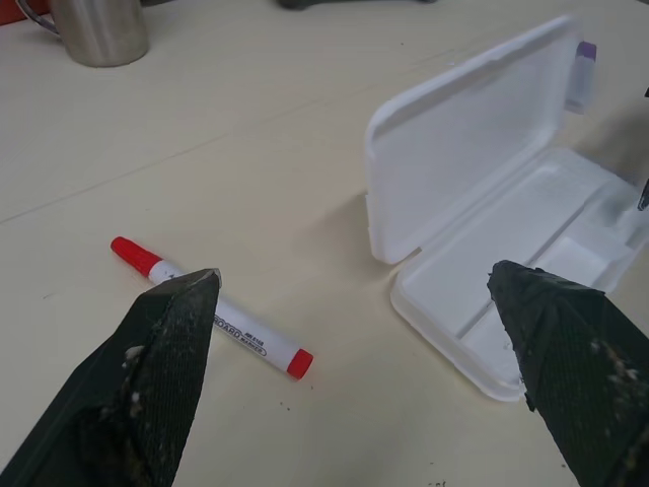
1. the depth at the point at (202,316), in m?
0.090 metres
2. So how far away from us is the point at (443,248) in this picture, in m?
0.245 metres
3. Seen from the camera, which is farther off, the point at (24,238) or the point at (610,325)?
the point at (24,238)
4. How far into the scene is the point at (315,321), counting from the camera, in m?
0.216 metres
